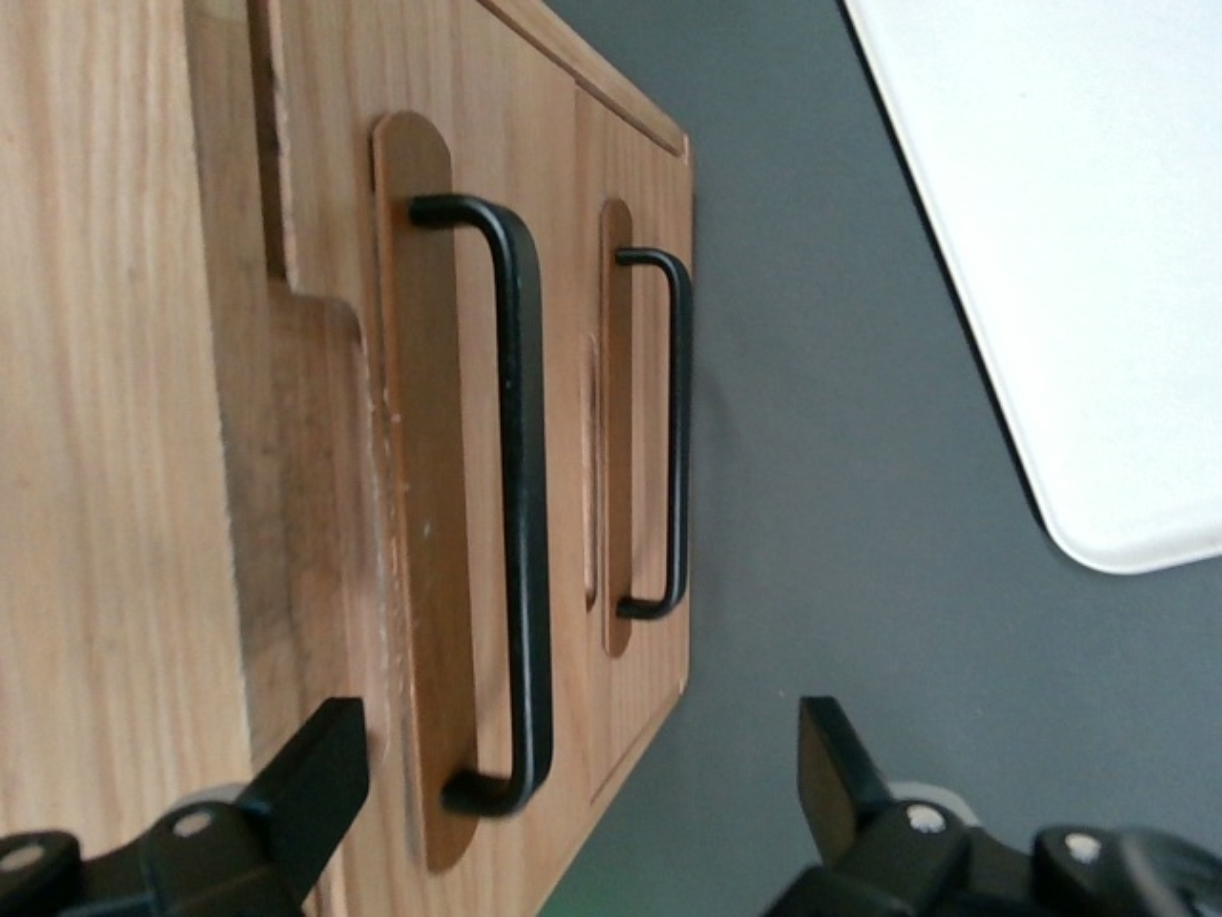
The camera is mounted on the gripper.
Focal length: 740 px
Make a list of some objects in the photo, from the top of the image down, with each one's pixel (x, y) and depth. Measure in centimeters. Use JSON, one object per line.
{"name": "white tray", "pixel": [1064, 157], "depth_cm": 36.7}
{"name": "wooden cabinet", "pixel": [251, 472], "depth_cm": 15.4}

